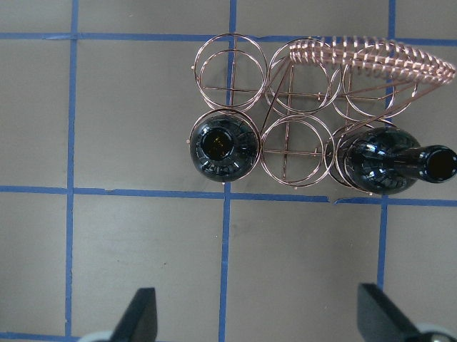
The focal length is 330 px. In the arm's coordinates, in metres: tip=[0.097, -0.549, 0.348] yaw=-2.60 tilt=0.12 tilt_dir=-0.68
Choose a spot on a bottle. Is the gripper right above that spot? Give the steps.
Bottle: pixel (383, 160)
Spot straight below the gripper: (248, 213)
Gap right in the picture: about 0.128 m
Gap up in the picture: about 0.070 m
Picture right, in the arm's axes = (cos(yaw), sin(yaw)) = (cos(-2.60), sin(-2.60)) = (-0.857, -0.516)
Picture up, in the arm's axes = (-sin(yaw), cos(yaw)) = (0.516, -0.857)
Move = gap right * picture right + gap up * picture up = 0.128 * (-0.857, -0.516) + 0.070 * (0.516, -0.857) = (-0.074, -0.126) m
Target = tip + move = (0.097, -0.549) + (-0.074, -0.126) = (0.023, -0.675) m
Distance to move = sqrt((-0.074)^2 + (-0.126)^2) = 0.146 m
Lined up (within 0.02 m)? 0.146 >= 0.02, so no
